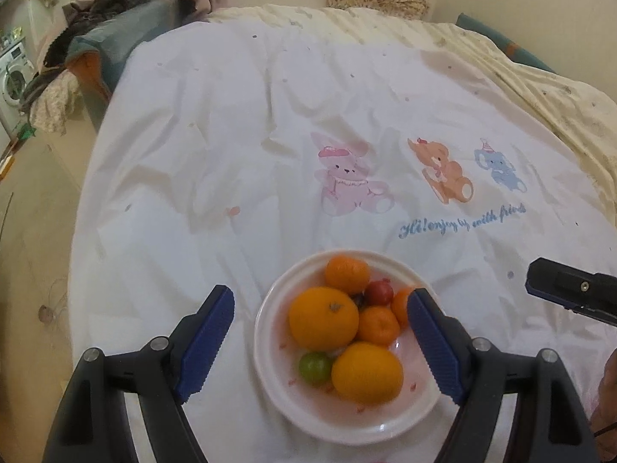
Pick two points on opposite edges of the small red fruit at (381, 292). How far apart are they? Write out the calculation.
Real span ≈ 2.9 cm
Edge pixels: (364, 292), (393, 292)
Span in the image = 393 − 364 = 29 px
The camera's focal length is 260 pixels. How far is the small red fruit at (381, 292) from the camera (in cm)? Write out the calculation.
Depth = focal length × real span / span in the image = 260 × 2.9 / 29 = 26.0 cm
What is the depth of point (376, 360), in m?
0.185
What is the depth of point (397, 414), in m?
0.190
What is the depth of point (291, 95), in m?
0.428
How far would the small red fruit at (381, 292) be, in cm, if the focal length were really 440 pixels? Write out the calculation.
Depth = focal length × real span / span in the image = 440 × 2.9 / 29 = 44.0 cm
